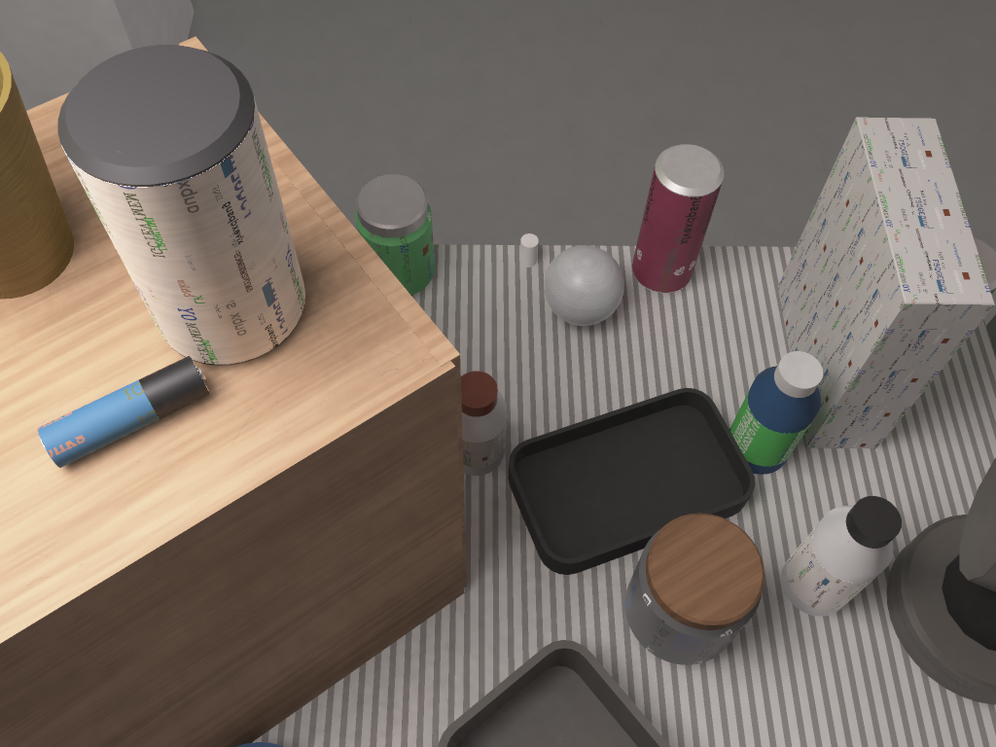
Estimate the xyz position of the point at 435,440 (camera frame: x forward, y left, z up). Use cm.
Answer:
(45.8, 3.0, -3.2)

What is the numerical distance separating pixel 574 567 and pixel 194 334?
1.254ft

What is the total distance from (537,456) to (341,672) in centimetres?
21.8

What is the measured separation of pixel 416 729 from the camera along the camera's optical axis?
0.641 metres

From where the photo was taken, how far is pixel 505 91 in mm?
1873

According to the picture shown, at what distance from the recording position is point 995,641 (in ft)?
2.063

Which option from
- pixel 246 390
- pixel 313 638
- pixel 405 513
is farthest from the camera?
pixel 313 638

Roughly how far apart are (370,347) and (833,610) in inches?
16.95

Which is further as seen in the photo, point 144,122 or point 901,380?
point 901,380

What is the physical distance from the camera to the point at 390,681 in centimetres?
65.7

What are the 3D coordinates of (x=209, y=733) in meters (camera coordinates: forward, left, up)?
(0.569, 0.173, -0.216)

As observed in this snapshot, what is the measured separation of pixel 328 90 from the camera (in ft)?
6.121

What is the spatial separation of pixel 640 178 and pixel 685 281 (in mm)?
993

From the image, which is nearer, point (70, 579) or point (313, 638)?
point (70, 579)

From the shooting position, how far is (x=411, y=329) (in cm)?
42.3

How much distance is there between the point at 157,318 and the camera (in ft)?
1.280

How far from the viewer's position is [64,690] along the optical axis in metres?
0.410
